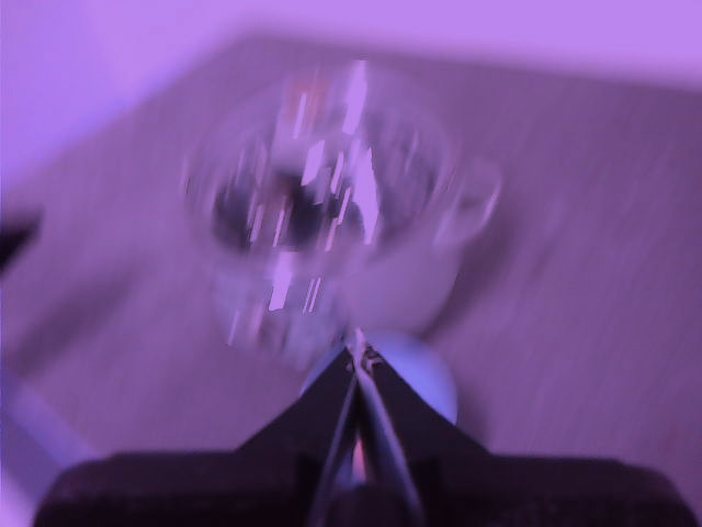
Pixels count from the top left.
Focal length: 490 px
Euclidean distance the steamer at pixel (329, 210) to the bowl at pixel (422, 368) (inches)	8.7
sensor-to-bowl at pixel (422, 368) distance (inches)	15.5
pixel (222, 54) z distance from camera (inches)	39.4
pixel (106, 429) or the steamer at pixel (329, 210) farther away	steamer at pixel (329, 210)
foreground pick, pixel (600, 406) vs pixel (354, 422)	pixel (354, 422)
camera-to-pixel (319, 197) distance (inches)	21.0
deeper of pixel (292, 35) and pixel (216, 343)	pixel (292, 35)
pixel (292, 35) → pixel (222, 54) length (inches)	5.8
